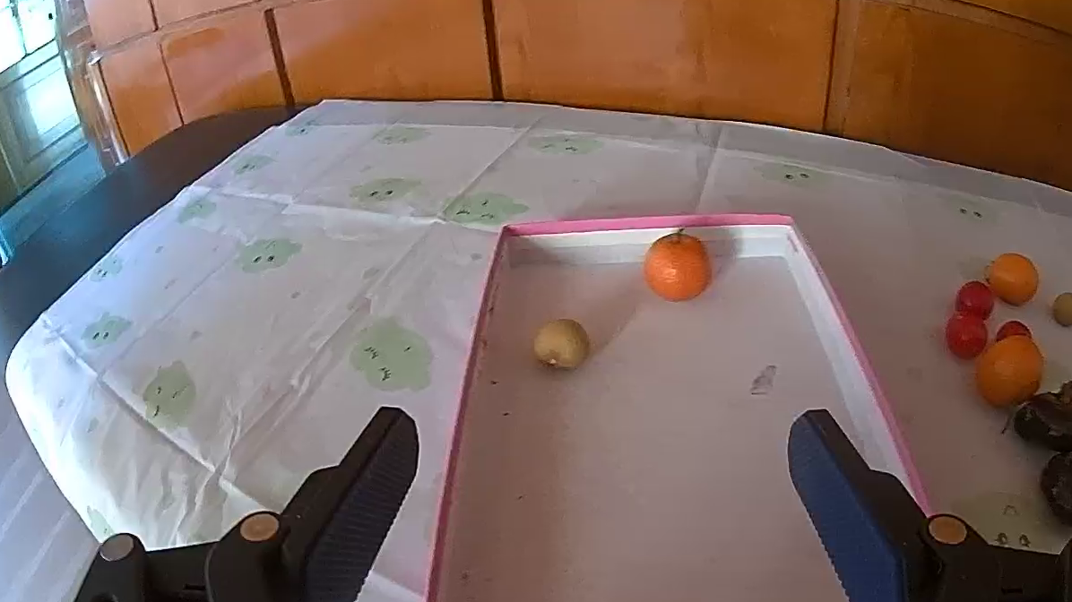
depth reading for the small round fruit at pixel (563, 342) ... 27.3 centimeters
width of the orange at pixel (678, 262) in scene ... 3.8 centimeters
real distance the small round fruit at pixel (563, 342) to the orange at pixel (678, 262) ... 7.9 centimeters
